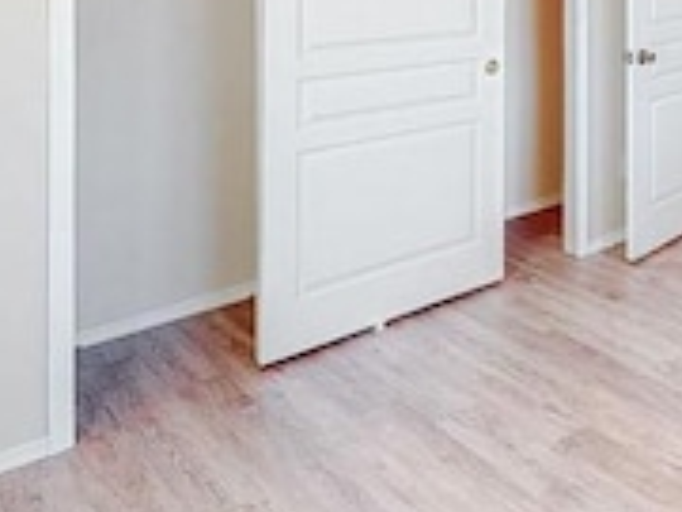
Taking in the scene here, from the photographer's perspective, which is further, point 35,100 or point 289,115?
point 289,115

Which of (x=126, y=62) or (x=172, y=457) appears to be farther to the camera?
(x=126, y=62)

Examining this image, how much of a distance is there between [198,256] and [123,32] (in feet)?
3.04

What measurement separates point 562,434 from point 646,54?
2223 mm

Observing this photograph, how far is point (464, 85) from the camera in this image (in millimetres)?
4395

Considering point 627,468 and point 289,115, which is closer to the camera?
point 627,468

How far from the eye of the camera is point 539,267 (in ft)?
16.2

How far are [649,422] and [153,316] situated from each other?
2.12m

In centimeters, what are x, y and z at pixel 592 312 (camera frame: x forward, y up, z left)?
(430, -24, -100)

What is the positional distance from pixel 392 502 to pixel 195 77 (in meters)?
2.18

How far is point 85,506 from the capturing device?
317 centimetres

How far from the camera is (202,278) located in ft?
15.6

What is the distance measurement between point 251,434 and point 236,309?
1287 mm

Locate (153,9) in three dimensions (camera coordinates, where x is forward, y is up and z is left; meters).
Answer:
(4.41, 0.93, 0.66)

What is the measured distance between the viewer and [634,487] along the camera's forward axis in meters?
2.88

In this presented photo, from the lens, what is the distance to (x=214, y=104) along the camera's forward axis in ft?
15.2

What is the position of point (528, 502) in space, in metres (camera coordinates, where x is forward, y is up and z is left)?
(2.89, -0.65, -0.50)

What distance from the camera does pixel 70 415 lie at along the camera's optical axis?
354 cm

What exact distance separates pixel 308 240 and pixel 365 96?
1.85 feet

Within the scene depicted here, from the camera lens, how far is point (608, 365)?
3753 millimetres

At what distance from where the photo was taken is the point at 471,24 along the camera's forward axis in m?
4.37
